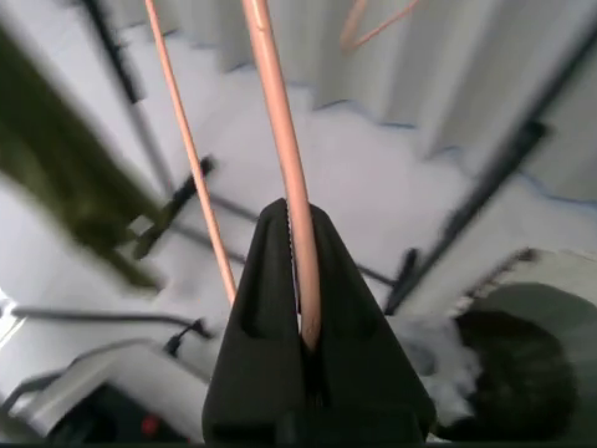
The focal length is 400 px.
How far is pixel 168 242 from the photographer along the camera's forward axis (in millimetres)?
1222

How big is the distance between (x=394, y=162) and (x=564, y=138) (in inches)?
18.05

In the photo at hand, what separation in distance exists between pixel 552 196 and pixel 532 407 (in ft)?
2.122

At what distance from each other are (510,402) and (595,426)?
0.220 metres

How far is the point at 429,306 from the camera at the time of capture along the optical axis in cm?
115.6

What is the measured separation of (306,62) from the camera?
1424mm

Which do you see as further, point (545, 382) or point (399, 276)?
point (399, 276)

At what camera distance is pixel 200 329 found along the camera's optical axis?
1.103 m

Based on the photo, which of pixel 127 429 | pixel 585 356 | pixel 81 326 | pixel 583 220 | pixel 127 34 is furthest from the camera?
pixel 127 34

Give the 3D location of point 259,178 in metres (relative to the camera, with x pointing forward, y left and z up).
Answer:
(1.339, 0.132, 0.152)

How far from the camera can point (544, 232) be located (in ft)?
4.188

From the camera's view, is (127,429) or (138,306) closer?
(127,429)

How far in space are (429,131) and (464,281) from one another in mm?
477

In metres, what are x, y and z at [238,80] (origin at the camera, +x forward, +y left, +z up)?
(1.547, 0.236, 0.558)

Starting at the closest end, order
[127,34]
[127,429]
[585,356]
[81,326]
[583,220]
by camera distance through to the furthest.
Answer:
1. [127,429]
2. [585,356]
3. [81,326]
4. [583,220]
5. [127,34]

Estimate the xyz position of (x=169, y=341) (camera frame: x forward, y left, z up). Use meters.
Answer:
(1.071, 0.352, -0.321)

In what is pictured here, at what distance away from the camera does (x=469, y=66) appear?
107.6 centimetres

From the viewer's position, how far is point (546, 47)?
981mm

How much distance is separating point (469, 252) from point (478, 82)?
1.560 ft

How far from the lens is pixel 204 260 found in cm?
120.0

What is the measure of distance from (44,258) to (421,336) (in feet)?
3.679

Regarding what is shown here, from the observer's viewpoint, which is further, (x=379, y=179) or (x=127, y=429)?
(x=379, y=179)

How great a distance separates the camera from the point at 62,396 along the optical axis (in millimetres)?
774
